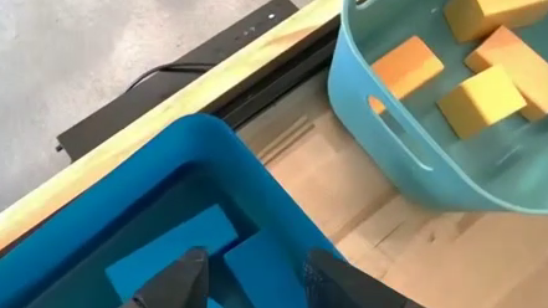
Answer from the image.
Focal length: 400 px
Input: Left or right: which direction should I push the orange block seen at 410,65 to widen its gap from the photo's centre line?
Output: right
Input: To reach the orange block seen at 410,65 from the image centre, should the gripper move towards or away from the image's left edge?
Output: away from
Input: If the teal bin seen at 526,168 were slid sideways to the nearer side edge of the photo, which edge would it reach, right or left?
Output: right
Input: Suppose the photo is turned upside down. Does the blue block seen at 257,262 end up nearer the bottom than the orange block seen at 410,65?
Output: no
